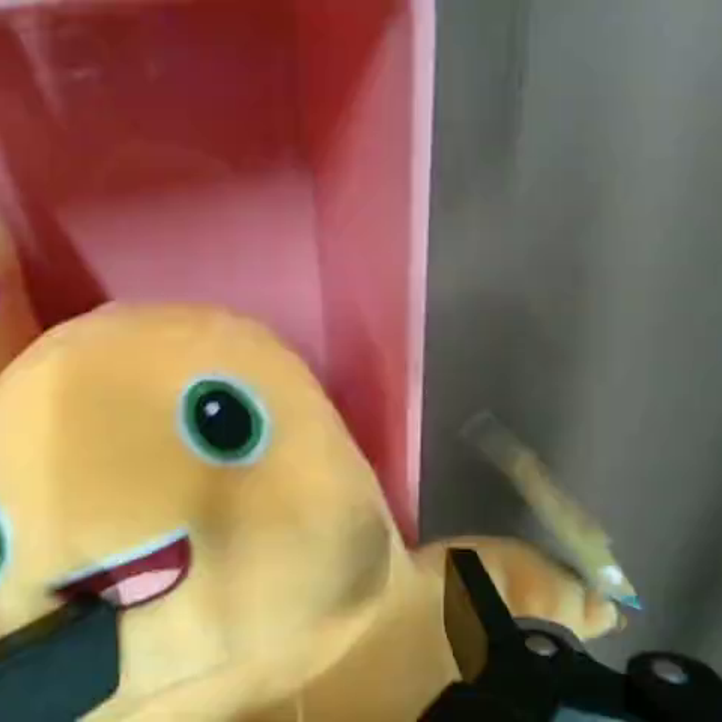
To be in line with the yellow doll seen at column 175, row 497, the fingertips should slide 20 millimeters to the left.
